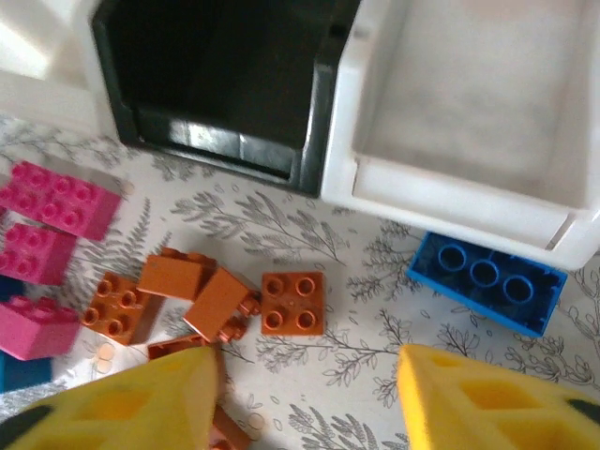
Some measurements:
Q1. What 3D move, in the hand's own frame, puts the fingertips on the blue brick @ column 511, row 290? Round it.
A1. 4 in to the right / 1 in down / 3 in forward

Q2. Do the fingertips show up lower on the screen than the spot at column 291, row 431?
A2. no

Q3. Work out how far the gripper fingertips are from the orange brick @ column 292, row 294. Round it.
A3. 4 in

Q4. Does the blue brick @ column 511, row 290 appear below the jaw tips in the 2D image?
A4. no

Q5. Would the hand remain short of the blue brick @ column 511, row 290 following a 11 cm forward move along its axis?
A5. no

